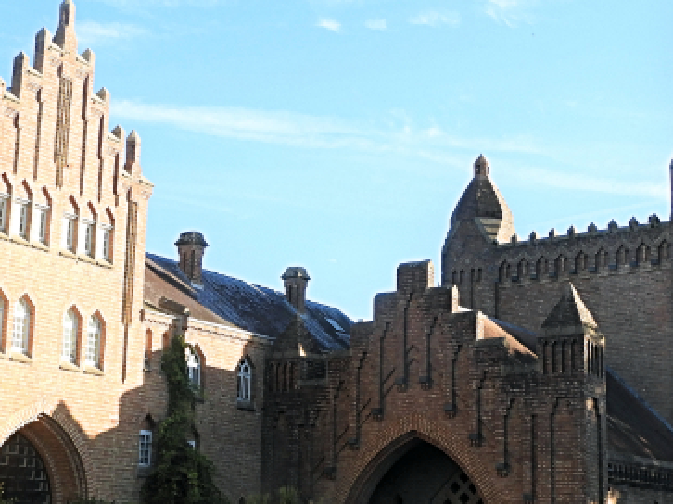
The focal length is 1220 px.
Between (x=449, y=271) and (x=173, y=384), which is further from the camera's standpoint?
(x=449, y=271)

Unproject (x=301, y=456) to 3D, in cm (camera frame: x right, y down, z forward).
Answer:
(-111, 644, 3821)

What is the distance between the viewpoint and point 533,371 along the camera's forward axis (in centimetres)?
3348

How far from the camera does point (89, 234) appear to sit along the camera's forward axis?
112 feet

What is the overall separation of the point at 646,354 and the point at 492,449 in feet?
39.0

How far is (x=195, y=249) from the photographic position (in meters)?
42.3

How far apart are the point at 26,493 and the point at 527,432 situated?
13.6 metres

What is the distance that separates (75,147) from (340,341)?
15.9 meters

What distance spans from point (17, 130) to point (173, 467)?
33.6ft

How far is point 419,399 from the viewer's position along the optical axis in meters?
35.6

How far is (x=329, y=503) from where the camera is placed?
37.2 m

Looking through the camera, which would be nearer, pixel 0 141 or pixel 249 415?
pixel 0 141

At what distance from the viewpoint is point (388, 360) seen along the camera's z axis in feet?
120

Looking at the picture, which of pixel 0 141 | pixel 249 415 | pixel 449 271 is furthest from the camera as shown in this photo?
pixel 449 271

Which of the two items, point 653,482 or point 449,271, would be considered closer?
point 653,482

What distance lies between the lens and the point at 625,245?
44996 millimetres

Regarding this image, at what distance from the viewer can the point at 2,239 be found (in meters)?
31.2

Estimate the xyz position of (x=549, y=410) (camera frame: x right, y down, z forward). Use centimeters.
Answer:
(578, 430, 3288)

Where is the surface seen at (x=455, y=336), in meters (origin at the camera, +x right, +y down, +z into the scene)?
(3.44, 2.45, 35.25)

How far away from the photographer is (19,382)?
102 ft

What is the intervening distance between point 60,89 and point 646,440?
20.5 metres

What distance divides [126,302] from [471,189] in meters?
19.9

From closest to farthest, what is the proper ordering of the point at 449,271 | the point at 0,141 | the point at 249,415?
the point at 0,141 → the point at 249,415 → the point at 449,271
